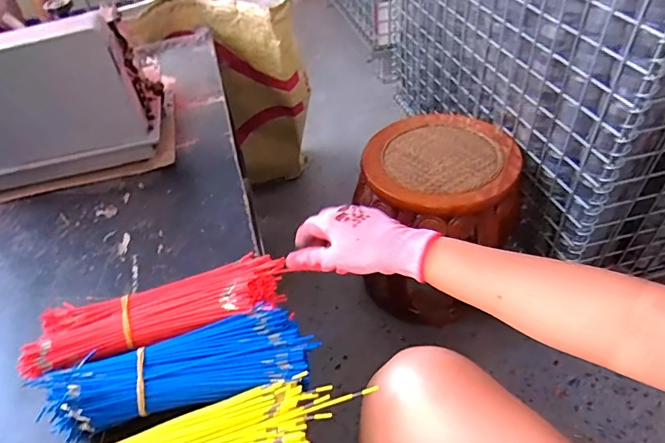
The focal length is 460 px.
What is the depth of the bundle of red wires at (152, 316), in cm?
49.4
